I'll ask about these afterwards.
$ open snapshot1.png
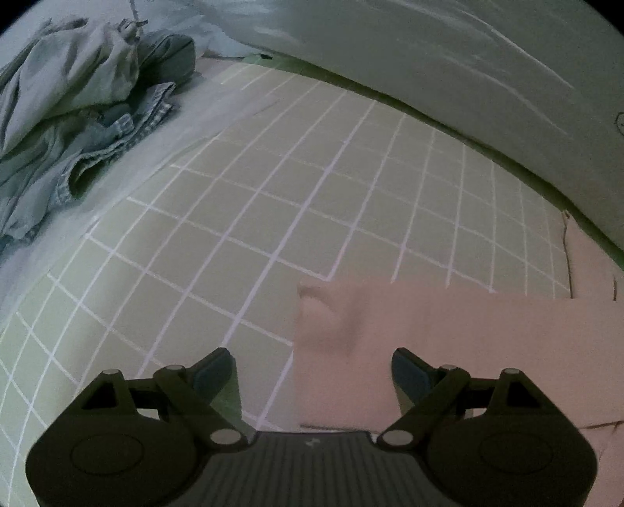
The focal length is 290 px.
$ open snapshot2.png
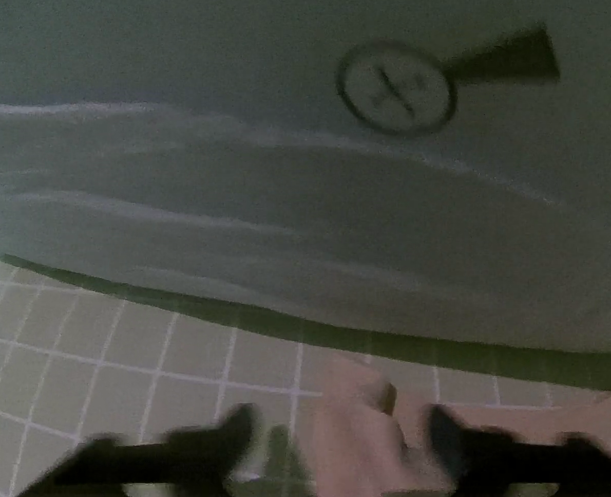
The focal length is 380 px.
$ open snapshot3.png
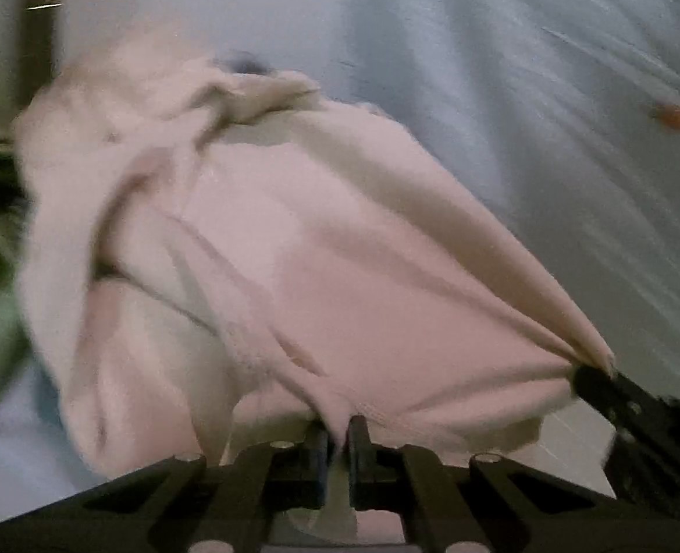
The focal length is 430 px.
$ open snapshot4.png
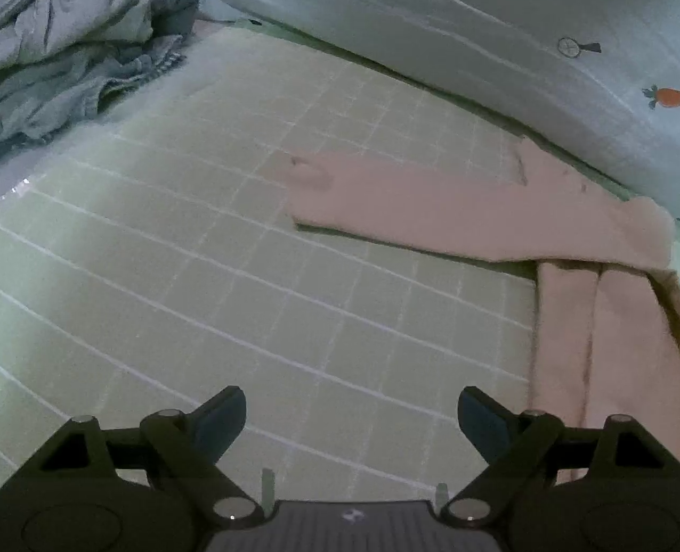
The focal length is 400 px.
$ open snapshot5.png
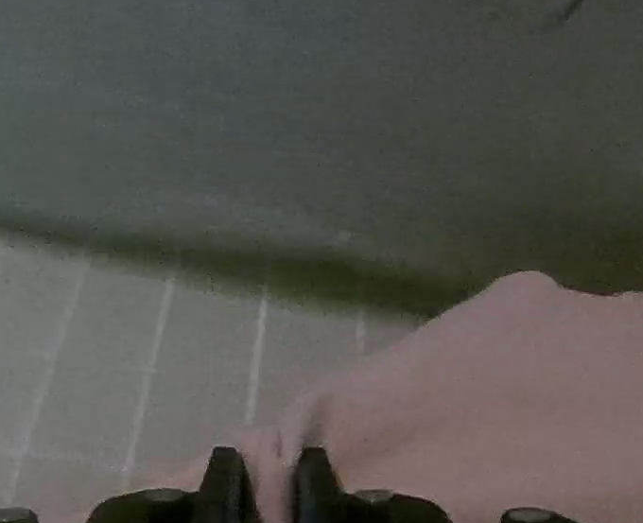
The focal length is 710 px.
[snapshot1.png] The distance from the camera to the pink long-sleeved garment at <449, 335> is 16.7 cm.
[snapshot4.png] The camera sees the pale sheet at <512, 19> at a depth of 34.1 cm.
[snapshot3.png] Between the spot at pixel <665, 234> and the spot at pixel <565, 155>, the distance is 12.9 cm.
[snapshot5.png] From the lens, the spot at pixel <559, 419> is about 17.1 cm away.
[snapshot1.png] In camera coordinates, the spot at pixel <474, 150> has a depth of 26.4 cm.
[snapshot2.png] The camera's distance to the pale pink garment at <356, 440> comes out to 18.4 cm.
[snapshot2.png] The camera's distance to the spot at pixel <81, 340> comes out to 21.6 cm.
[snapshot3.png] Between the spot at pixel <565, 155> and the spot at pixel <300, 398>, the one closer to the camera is the spot at pixel <300, 398>.
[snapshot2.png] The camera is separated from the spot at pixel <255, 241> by 16.7 cm.
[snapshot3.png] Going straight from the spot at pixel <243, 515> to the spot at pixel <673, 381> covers 51.1 cm.
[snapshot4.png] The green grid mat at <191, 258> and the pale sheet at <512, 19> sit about 40.7 cm from each other.
